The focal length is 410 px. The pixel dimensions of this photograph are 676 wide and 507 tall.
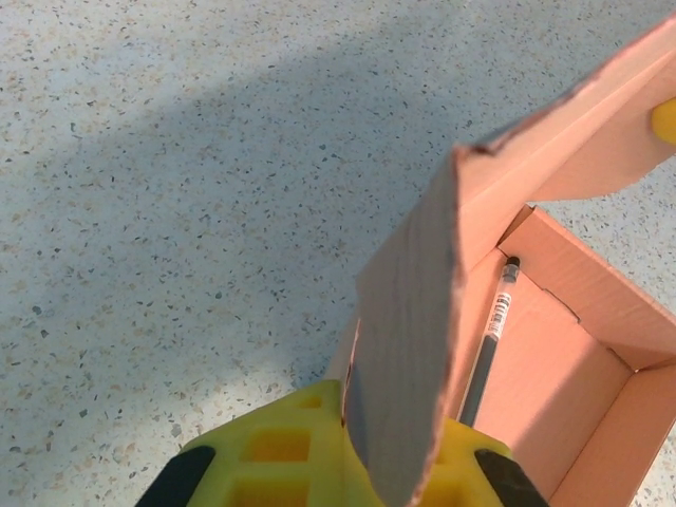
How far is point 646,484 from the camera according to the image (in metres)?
0.209

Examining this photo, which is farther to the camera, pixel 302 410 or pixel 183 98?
pixel 183 98

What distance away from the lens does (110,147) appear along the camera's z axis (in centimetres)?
22.4

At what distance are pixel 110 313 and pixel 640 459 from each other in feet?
0.817

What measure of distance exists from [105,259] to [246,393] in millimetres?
95

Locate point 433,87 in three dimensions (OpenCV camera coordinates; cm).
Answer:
(6.8, -11.8, 29.2)

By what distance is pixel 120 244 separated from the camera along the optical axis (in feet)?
0.669

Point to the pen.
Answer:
(486, 359)

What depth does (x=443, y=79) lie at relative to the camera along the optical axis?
29.7 cm

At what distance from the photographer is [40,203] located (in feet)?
0.670

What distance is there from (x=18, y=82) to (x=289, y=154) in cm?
15.6

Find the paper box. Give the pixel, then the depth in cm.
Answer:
(571, 348), 23.0 cm

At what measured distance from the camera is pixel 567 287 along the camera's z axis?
0.748 feet

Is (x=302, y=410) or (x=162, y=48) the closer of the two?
(x=302, y=410)

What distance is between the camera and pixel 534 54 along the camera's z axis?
1.088 ft

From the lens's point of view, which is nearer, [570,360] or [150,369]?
[150,369]

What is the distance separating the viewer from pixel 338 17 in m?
0.302

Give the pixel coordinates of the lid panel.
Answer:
[592,127]

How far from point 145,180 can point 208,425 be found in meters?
0.131

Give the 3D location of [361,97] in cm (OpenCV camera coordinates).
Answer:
(1.6, -10.4, 27.5)
